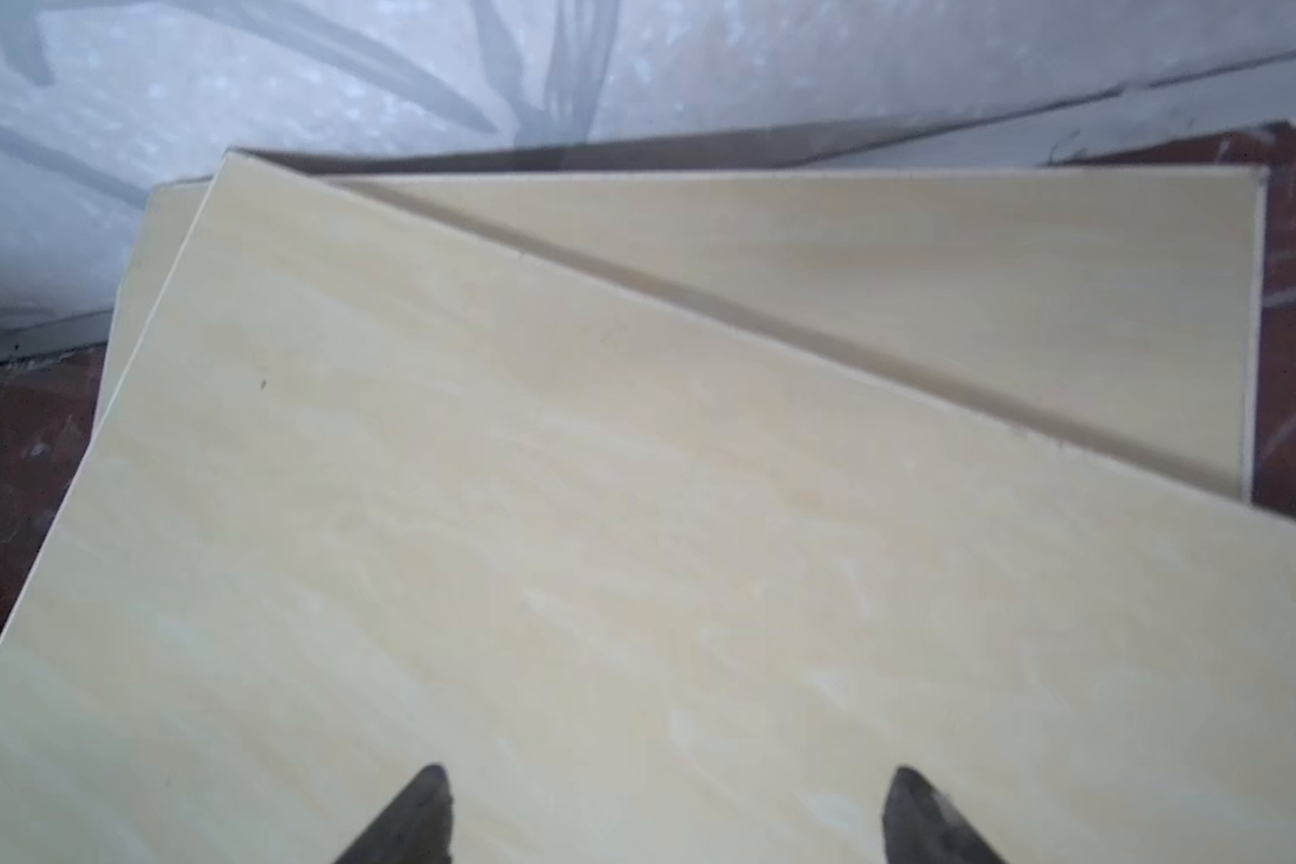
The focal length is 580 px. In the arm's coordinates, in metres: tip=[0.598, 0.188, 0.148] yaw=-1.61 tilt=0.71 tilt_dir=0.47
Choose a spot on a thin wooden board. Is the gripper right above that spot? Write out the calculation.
Thin wooden board: pixel (472, 514)
Spot straight below the gripper: (782, 676)
Gap right in the image ≈ -0.108 m
Gap up in the image ≈ 0.047 m
Image right, in the arm's axes = (cos(yaw), sin(yaw)) = (cos(-1.61), sin(-1.61)) = (-0.039, -0.999)
Image up, in the arm's axes = (-sin(yaw), cos(yaw)) = (0.999, -0.039)
Move = gap right × image right + gap up × image up = -0.108 × (-0.039, -0.999) + 0.047 × (0.999, -0.039) = (0.051, 0.106) m
Target = tip + move = (0.598, 0.188) + (0.051, 0.106) = (0.649, 0.294) m
Distance to move = √(0.051² + 0.106²) = 0.118 m
Lined up (within 0.02 m)? 0.118 ≥ 0.02, so no
